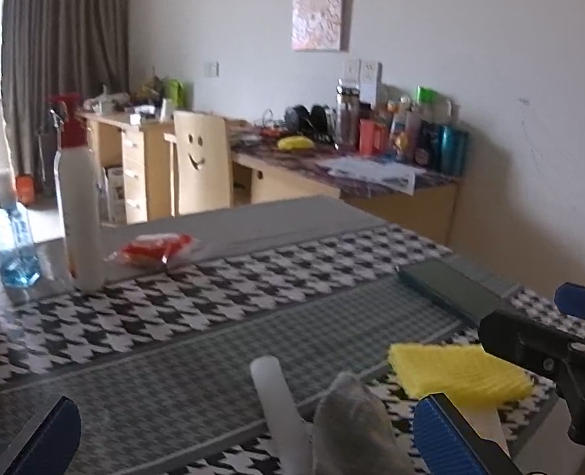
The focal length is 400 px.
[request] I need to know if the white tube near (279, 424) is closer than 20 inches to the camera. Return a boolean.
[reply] true
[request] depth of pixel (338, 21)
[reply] 55.8 inches
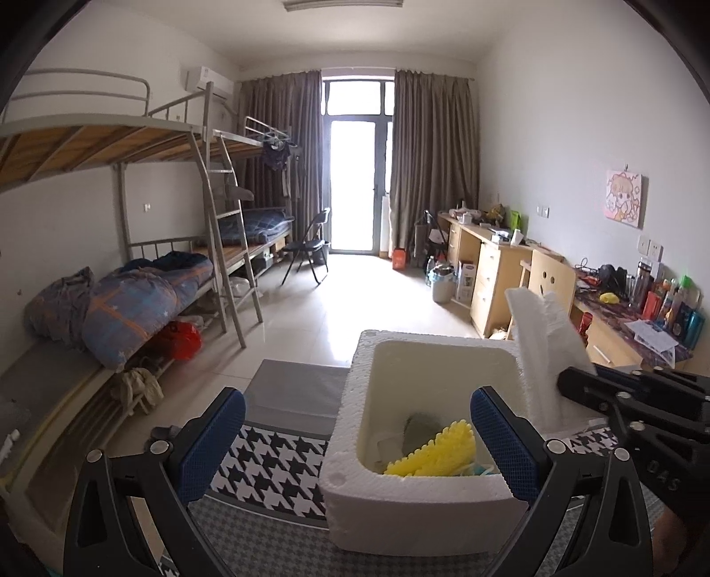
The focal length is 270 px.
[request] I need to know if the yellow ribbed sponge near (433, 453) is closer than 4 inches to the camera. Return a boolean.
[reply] false
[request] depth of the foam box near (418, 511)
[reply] 4.7 inches
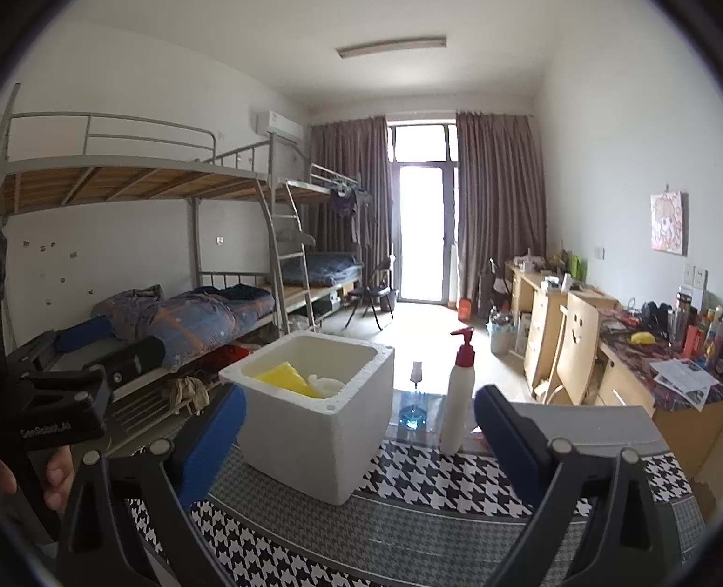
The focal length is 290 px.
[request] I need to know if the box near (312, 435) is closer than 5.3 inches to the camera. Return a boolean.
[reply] false
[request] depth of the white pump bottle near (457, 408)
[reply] 13.7 inches
